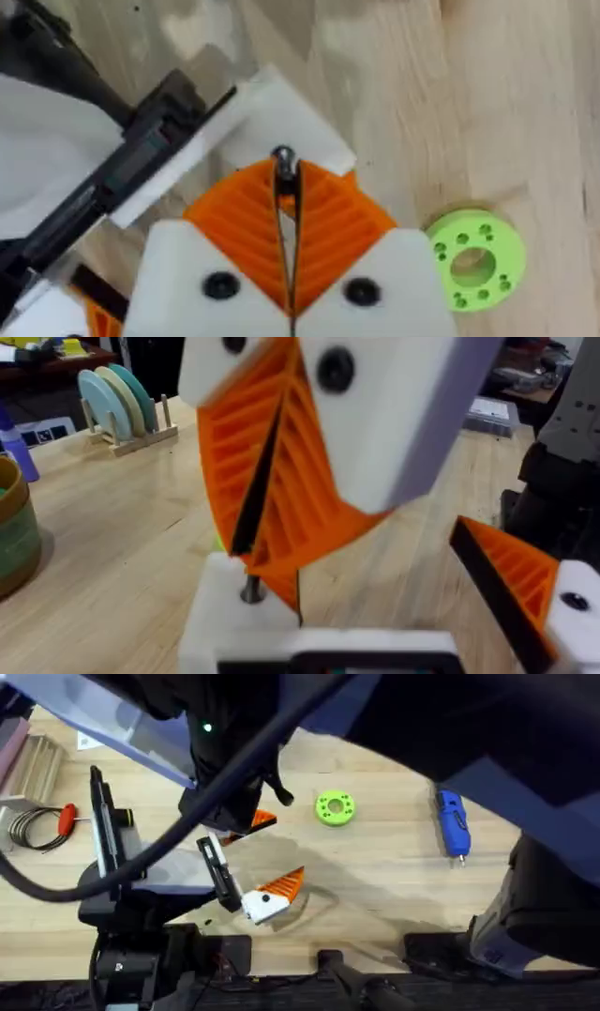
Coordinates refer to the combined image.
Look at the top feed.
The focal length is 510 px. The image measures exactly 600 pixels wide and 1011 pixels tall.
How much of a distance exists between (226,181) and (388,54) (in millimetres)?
239

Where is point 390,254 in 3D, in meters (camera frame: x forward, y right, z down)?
(0.152, 0.026, 0.025)

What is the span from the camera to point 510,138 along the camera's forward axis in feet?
1.349

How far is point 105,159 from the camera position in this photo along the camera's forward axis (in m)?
0.190

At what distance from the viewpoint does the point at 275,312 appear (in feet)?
0.427

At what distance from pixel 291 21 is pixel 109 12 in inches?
5.06

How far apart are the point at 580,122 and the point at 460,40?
0.400ft

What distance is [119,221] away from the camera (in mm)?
199

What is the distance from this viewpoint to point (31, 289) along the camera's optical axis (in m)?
0.224

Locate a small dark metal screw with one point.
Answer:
(283, 162)

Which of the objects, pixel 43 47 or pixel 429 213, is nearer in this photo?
pixel 43 47

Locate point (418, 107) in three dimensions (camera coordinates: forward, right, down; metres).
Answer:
(0.396, 0.090, -0.047)

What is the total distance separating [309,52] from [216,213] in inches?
9.17

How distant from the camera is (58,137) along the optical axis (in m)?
0.166

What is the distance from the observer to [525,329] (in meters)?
0.475

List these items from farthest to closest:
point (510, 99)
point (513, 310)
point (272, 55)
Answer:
point (513, 310) → point (510, 99) → point (272, 55)

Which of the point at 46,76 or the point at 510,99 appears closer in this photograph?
the point at 46,76

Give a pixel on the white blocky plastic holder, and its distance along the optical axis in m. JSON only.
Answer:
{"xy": [260, 103], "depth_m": 0.199}

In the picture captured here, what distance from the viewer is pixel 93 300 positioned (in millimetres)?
233
